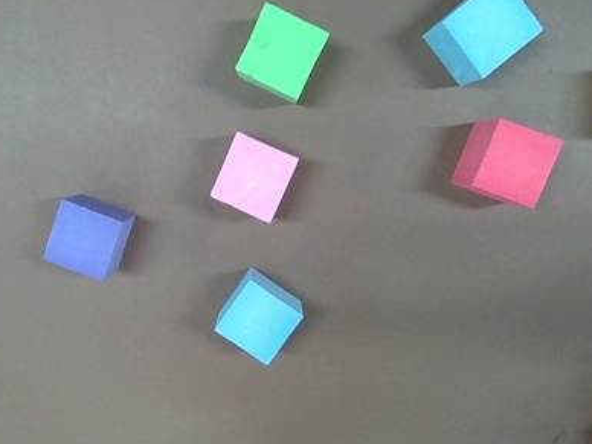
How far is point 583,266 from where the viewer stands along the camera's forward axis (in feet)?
2.022

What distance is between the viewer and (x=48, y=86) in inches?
22.01

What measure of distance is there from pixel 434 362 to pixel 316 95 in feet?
0.967

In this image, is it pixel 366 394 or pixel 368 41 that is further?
pixel 366 394

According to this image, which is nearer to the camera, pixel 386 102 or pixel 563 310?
pixel 386 102

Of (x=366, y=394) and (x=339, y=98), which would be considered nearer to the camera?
(x=339, y=98)

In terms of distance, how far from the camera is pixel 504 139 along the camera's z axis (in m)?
0.534

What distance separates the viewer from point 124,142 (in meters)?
0.571

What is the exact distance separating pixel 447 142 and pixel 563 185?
0.121 meters

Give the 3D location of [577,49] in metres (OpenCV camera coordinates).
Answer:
(0.257, -0.158, 0.590)

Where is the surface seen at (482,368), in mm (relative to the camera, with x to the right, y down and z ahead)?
(191, 152, 624)

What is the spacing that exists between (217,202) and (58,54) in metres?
0.208

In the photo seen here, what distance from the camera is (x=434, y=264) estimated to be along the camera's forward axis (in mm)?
606

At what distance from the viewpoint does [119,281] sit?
0.587 meters

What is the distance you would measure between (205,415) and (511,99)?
1.434 ft

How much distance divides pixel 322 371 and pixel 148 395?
7.31 inches

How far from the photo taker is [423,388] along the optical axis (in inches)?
24.49

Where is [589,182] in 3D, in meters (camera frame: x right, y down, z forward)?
(0.280, -0.037, 0.606)

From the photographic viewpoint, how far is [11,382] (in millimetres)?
592

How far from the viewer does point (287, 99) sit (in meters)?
0.559

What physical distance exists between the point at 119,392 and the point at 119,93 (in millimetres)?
308
